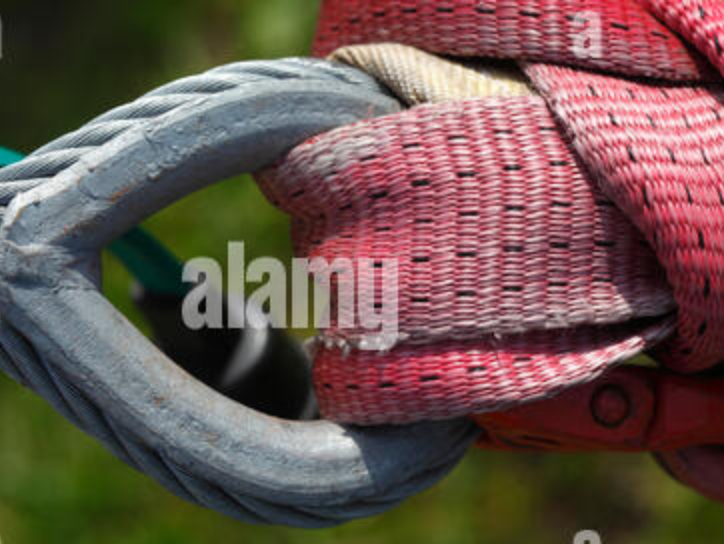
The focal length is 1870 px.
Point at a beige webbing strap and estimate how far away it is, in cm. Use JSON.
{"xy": [433, 75], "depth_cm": 34.0}
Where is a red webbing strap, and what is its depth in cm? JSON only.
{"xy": [471, 261], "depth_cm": 32.8}
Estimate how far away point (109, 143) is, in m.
0.33
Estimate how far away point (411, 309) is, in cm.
33.1
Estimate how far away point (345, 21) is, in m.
0.36
